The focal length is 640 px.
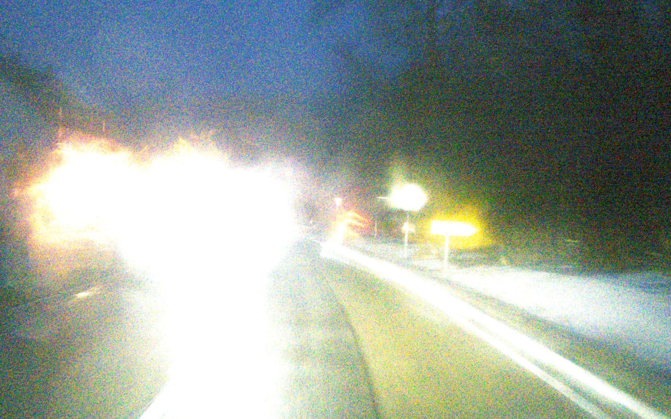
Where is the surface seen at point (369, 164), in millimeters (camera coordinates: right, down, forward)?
(1252, -1592, 23496)

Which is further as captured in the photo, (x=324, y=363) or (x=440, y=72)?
(x=440, y=72)

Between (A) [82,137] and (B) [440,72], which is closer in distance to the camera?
(B) [440,72]

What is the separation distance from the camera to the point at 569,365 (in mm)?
6647

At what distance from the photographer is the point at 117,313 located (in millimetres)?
10074

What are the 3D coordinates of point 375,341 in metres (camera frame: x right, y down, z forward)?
(0.51, 1.61, 8.16)

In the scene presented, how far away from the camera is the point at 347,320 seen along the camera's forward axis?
30.9 feet

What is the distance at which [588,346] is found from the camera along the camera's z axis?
731cm

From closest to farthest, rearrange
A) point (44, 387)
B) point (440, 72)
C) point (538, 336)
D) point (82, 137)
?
point (44, 387) → point (538, 336) → point (440, 72) → point (82, 137)

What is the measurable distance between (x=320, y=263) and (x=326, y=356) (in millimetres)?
13939

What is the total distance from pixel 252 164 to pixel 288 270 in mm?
59098

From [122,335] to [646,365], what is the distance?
6198 millimetres

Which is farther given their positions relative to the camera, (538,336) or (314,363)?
(538,336)

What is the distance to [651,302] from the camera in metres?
9.14

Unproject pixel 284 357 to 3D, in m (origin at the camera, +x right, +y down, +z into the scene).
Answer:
(-0.57, 1.59, 7.19)

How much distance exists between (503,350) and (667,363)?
1.77 m

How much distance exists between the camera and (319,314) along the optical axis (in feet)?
33.2

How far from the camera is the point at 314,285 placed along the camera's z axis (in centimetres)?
1435

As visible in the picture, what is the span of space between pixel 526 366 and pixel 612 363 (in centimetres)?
84

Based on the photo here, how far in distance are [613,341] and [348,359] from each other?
3704mm

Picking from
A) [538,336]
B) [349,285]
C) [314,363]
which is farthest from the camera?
[349,285]

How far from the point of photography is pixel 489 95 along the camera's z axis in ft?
77.1

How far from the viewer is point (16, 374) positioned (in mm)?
6332
